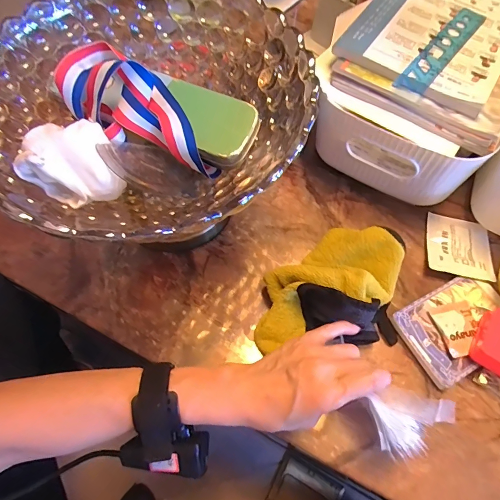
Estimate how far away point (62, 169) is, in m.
0.276
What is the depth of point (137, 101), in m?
0.292
